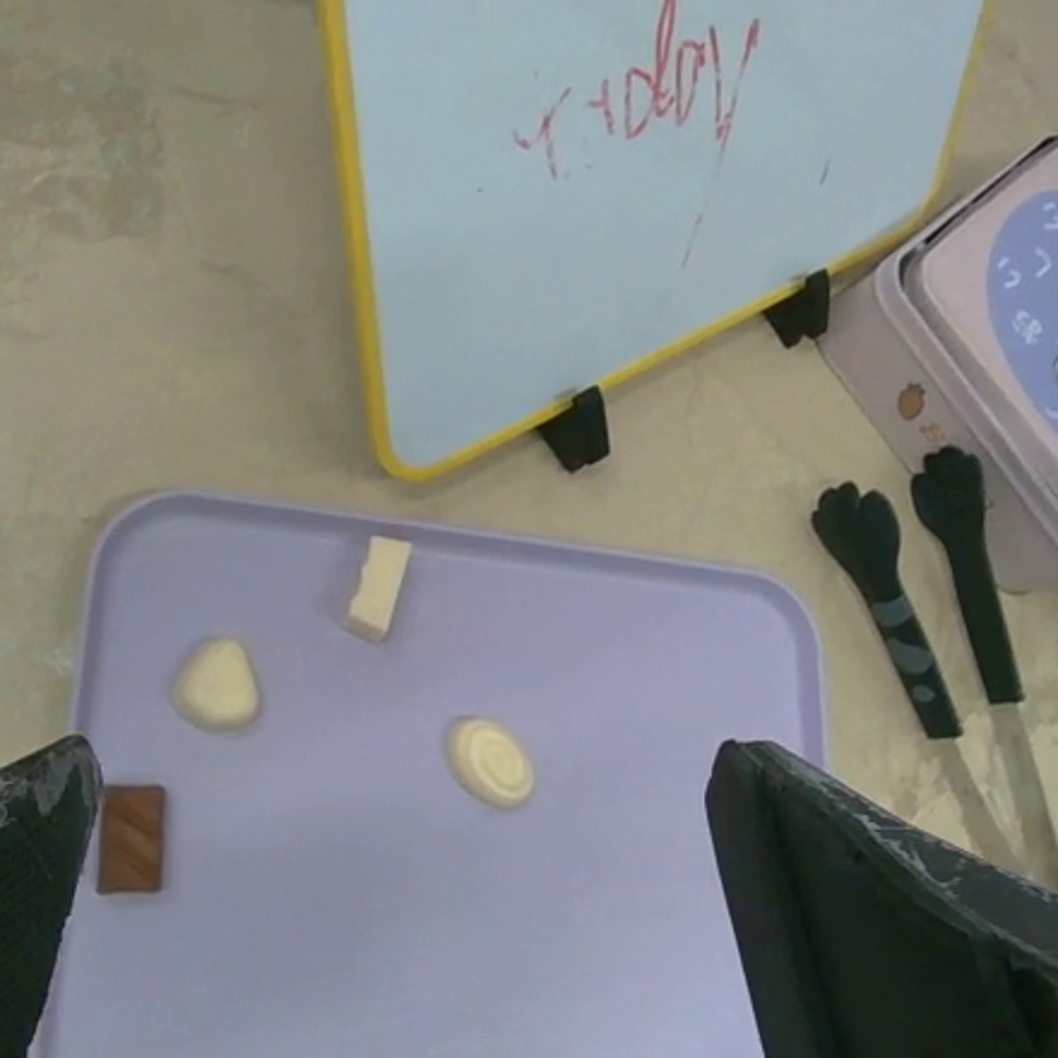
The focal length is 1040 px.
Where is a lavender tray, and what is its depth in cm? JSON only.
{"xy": [417, 967], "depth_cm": 37.1}
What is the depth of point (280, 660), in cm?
37.9
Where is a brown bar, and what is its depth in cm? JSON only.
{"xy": [135, 804], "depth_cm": 33.8}
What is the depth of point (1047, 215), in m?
0.51
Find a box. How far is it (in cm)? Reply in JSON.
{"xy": [1027, 342], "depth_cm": 48.3}
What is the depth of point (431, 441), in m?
0.39
